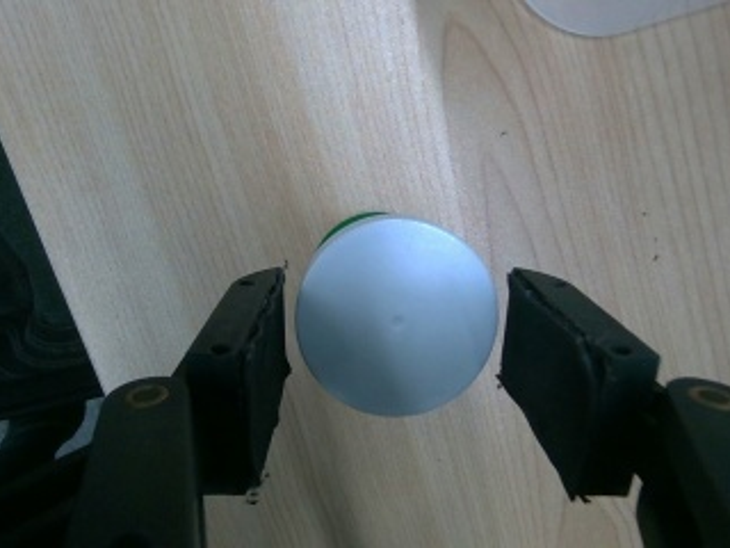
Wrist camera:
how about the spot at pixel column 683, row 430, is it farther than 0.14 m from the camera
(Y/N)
N
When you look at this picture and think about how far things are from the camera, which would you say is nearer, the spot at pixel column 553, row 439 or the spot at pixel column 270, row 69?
spot at pixel column 553, row 439
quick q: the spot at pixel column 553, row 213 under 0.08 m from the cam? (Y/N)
N
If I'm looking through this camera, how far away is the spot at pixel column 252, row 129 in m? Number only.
0.142
